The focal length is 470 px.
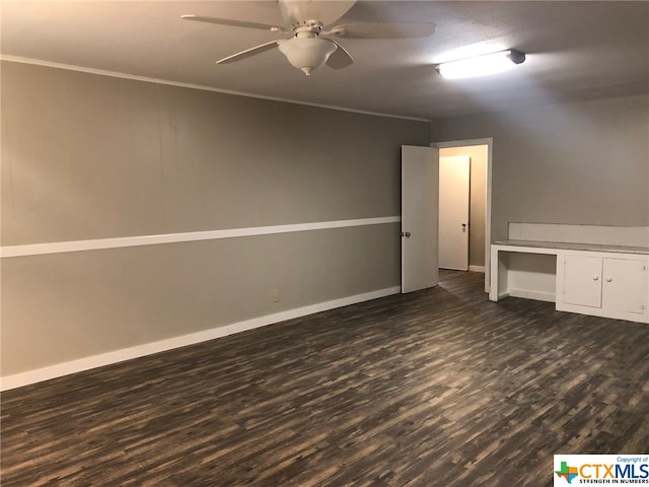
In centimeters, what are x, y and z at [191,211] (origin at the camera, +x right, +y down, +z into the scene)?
(-128, -31, 452)

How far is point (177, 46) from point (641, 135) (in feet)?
16.1

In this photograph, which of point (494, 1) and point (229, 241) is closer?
point (494, 1)

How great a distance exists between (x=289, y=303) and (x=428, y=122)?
11.6ft

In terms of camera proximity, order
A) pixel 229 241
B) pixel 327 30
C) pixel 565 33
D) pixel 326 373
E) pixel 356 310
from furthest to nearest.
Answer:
pixel 356 310 → pixel 229 241 → pixel 326 373 → pixel 565 33 → pixel 327 30

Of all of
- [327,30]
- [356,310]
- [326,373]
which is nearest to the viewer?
[327,30]

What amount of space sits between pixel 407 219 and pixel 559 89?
248 centimetres

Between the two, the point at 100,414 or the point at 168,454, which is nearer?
the point at 168,454

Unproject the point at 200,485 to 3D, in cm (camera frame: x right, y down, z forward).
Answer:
(-63, 122, 238)

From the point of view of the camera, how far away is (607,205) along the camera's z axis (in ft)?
18.0

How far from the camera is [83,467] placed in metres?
2.57

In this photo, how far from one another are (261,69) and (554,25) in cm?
215

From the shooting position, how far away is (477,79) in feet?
14.2

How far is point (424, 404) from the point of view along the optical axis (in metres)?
3.24

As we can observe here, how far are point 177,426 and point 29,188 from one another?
84.8 inches

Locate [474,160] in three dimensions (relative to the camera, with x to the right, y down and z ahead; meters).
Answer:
(2.61, -1.44, 8.21)

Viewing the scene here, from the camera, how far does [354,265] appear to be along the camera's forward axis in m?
6.11

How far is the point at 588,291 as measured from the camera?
5293 millimetres

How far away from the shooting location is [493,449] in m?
2.66

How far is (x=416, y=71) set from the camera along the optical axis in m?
3.99

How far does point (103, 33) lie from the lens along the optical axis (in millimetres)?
2955

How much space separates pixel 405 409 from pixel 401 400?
14cm
